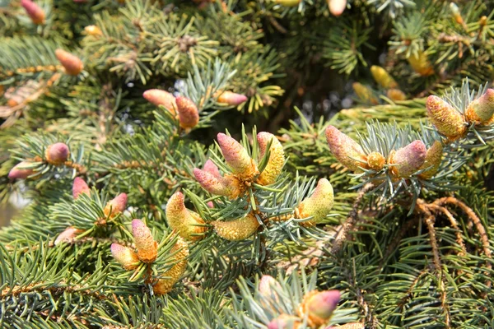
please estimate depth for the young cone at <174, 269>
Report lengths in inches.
13 inches or so.
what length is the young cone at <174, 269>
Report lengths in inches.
I'd put the young cone at <174, 269> at 1 inch.
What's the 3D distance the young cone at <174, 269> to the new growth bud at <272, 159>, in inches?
Approximately 3 inches.
